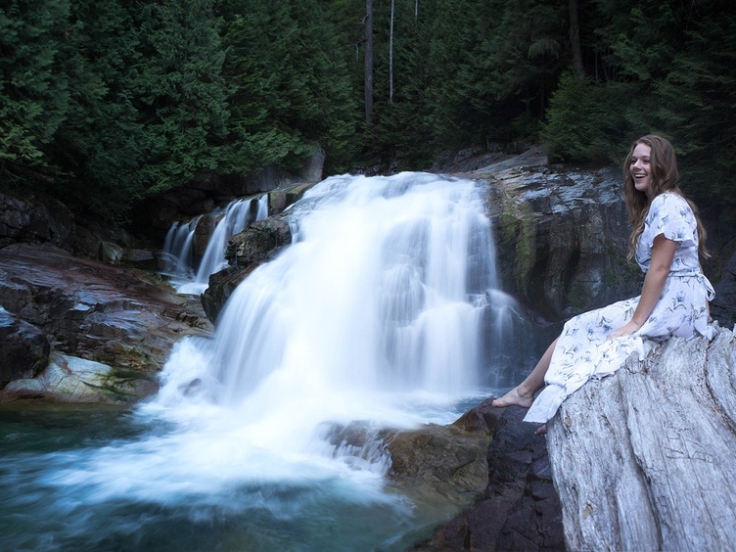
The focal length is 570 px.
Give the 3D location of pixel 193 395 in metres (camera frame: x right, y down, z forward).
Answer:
(-2.67, 1.83, 8.63)

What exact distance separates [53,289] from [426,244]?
662 centimetres

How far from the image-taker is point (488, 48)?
18689 millimetres

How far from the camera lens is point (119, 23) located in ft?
50.4

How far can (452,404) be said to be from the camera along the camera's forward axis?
27.4ft

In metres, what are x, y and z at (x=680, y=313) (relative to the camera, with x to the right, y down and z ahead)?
(1.82, 0.22, 3.45)

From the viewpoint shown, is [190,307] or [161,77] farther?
[161,77]

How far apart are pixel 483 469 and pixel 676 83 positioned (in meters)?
8.89

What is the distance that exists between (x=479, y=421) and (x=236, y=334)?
4748 millimetres

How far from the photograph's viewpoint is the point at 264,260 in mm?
11223

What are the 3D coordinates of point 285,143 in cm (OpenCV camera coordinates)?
(-268, -426, 1833)

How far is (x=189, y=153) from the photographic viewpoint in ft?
53.1

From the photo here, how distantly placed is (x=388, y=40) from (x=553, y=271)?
2684cm

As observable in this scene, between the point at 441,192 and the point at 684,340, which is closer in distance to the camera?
the point at 684,340

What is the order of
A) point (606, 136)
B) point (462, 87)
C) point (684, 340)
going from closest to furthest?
point (684, 340) → point (606, 136) → point (462, 87)

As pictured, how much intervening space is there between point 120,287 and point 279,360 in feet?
12.5

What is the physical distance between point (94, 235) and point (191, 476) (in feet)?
32.0

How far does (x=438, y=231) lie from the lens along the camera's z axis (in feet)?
35.6

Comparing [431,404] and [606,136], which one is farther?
[606,136]

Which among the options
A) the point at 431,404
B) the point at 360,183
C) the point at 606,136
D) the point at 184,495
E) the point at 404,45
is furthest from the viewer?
the point at 404,45

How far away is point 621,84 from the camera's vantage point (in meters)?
12.2

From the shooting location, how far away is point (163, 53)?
638 inches

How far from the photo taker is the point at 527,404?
12.8 ft
